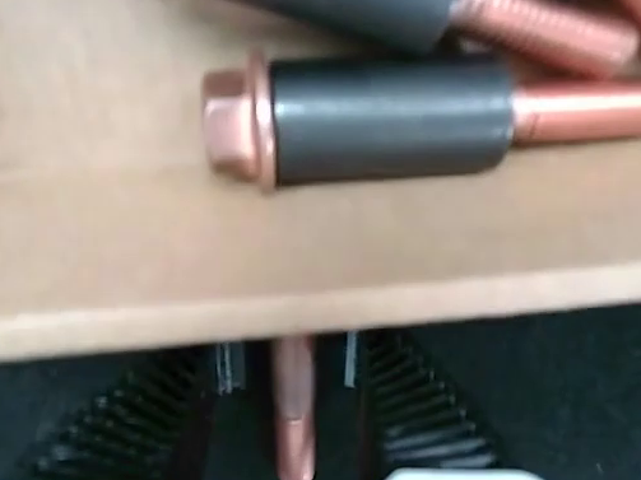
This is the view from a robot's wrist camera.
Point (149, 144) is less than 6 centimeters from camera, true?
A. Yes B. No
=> B
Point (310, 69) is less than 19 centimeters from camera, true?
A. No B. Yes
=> B
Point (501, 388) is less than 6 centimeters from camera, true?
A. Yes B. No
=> B
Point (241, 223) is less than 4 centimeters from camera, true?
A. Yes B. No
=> B
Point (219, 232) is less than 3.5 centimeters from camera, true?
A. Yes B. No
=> B
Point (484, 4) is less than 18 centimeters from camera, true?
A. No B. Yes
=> B
